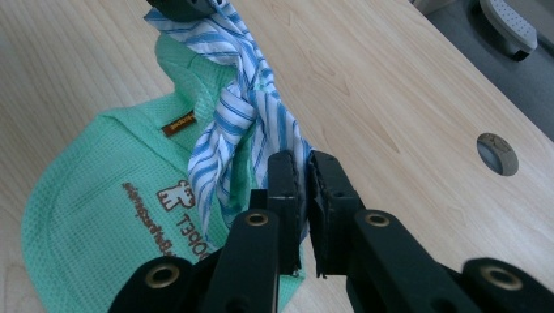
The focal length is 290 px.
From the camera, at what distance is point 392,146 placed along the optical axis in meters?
0.261

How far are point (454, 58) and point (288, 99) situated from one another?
0.230 meters

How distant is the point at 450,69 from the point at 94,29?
1.204ft

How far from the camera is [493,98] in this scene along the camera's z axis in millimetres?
324

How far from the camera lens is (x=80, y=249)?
6.66 inches

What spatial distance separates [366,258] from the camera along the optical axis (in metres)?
0.062

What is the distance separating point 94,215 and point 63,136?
0.064 metres

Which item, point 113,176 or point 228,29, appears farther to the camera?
point 113,176

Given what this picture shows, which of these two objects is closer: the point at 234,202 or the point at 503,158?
the point at 234,202

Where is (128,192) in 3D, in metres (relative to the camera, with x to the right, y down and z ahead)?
(-0.099, 0.024, 0.189)

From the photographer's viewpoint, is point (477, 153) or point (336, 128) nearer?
point (336, 128)

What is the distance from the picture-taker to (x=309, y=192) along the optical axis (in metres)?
0.093

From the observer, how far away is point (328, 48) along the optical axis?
0.295 metres

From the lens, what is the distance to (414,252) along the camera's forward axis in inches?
2.30

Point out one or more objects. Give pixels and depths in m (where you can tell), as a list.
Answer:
- bib (98, 209): 0.181 m
- striped tie (242, 103)

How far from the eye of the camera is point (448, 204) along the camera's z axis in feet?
0.815

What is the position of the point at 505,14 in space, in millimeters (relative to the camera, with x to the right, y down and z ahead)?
(1063, -658, 1313)

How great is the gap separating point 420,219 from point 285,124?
0.640 ft
